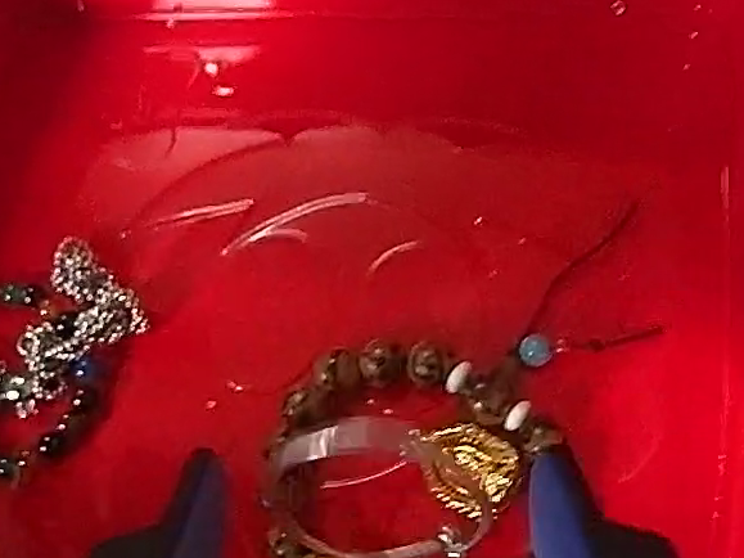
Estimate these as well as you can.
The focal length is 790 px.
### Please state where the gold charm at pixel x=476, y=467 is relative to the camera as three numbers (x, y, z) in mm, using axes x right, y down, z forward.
(22, 46, 175)

